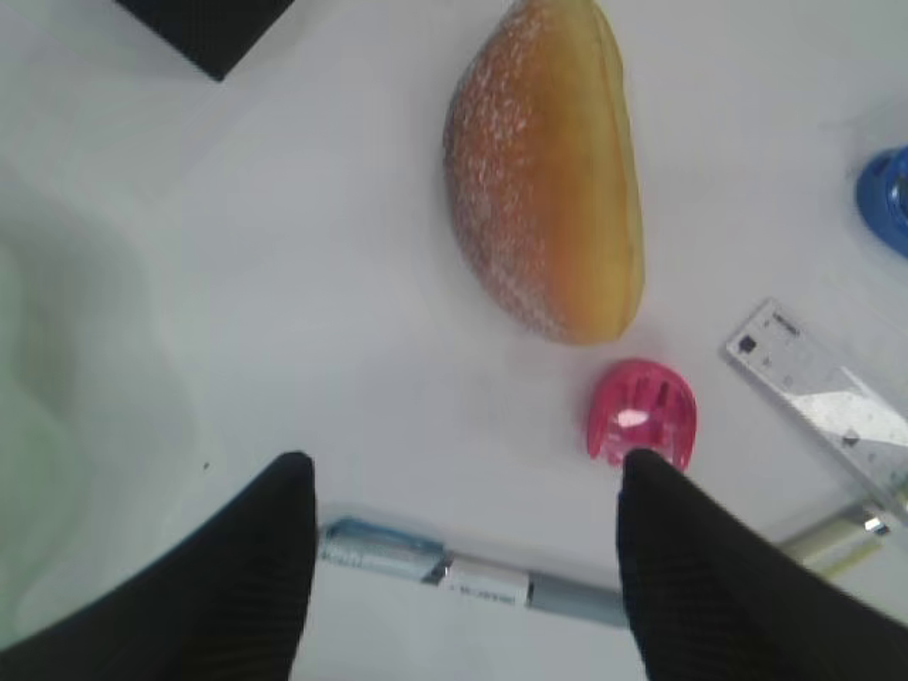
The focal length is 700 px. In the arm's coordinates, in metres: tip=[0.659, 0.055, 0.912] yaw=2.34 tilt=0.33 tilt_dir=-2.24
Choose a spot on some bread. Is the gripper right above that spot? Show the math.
Bread: pixel (541, 176)
Where the gripper would land: (480, 384)
Offset right in the picture ≈ 0.018 m
Offset up in the picture ≈ 0.070 m
Picture right, in the arm's axes = (cos(yaw), sin(yaw)) = (cos(2.34), sin(2.34)) = (-0.696, 0.718)
Picture up, in the arm's axes = (-sin(yaw), cos(yaw)) = (-0.718, -0.696)
Move = offset right · picture right + offset up · picture up = 0.018 · (-0.696, 0.718) + 0.070 · (-0.718, -0.696) = (-0.063, -0.036) m
New position = tip + move = (0.659, 0.055) + (-0.063, -0.036) = (0.596, 0.019) m
Length of the move = √((-0.063)² + (-0.036)²) = 0.073 m
Lined up (within 0.02 m)? 0.073 ≥ 0.02, so no
